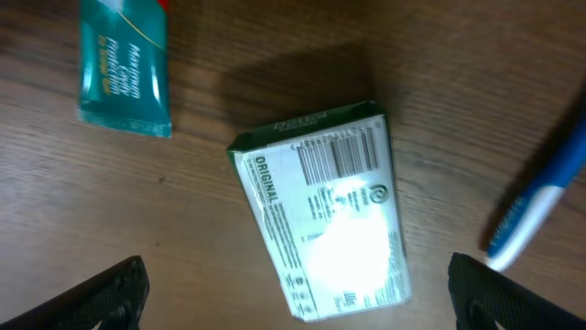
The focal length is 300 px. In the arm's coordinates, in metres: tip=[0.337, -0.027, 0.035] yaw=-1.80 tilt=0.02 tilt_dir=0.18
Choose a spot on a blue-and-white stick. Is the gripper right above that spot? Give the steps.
Blue-and-white stick: pixel (531, 211)
Where the gripper would land: (290, 236)
Error right in the image: about 0.102 m
Error up in the image: about 0.002 m
Image right, in the arm's axes = (cos(yaw), sin(yaw)) = (cos(-1.80), sin(-1.80)) = (-0.227, -0.974)
Image up, in the arm's axes = (-sin(yaw), cos(yaw)) = (0.974, -0.227)
Move = error right * image right + error up * image up = 0.102 * (-0.227, -0.974) + 0.002 * (0.974, -0.227) = (-0.021, -0.100) m
New position = tip + move = (0.337, -0.027) + (-0.021, -0.100) = (0.316, -0.127) m
Distance to move = sqrt((-0.021)^2 + (-0.100)^2) = 0.102 m
Lined up (within 0.02 m)? 0.102 >= 0.02, so no
